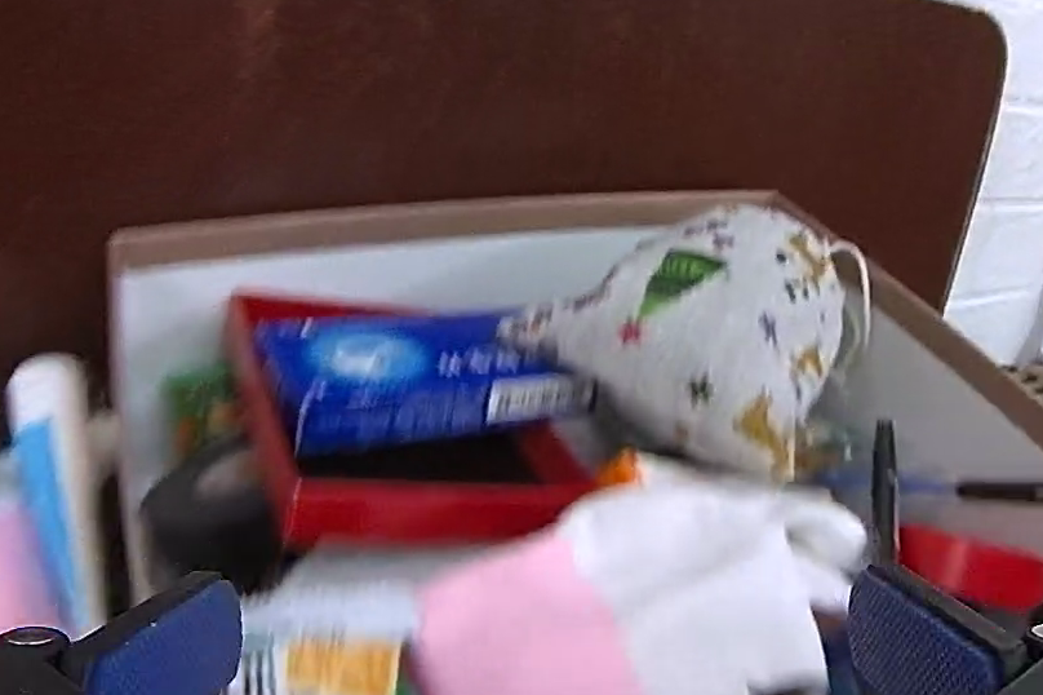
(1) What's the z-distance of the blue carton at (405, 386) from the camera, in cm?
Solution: 30.7
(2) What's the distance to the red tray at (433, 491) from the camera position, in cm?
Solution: 27.5
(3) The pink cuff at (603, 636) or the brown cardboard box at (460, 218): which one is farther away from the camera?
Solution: brown cardboard box
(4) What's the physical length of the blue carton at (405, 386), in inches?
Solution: 3.8
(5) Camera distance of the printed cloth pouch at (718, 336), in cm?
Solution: 31.3
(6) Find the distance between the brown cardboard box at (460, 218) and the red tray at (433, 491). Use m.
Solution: 0.150
